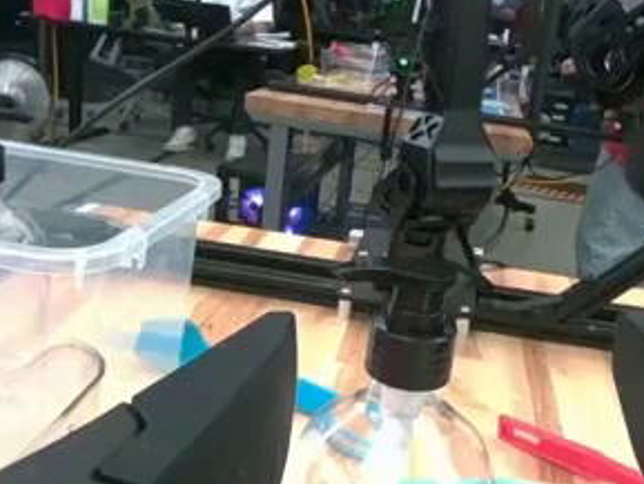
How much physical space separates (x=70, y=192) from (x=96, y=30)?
380.4 centimetres

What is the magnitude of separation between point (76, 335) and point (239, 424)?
288 millimetres

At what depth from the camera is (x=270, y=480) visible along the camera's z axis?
0.093 meters

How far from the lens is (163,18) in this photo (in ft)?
13.085

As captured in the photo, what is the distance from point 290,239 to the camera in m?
0.816

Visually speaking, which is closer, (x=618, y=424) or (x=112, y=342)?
(x=112, y=342)

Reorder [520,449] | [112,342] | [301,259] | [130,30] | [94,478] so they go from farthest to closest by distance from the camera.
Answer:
[130,30], [301,259], [520,449], [112,342], [94,478]

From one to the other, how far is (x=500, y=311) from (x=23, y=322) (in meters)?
0.417

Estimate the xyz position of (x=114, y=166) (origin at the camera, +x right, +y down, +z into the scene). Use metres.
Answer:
(-0.130, -0.048, 0.470)

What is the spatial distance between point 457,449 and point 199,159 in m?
3.498

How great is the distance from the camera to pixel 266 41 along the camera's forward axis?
11.655ft

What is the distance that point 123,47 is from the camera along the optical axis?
4.002 meters

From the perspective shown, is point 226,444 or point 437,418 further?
point 437,418

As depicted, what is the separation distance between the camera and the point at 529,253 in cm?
316.0

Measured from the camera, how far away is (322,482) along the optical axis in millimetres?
252

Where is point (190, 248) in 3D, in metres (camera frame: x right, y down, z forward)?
(-0.078, 0.004, 0.446)

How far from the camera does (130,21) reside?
12.963 ft

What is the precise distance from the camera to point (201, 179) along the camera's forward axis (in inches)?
17.97

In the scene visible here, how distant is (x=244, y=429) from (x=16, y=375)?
30.7 centimetres

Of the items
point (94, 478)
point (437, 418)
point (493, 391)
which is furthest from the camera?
point (493, 391)

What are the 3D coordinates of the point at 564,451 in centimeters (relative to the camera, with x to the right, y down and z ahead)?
(15.4, 13.2, 44.5)

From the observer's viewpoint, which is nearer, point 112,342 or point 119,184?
point 112,342

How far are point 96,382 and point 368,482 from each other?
0.130 metres
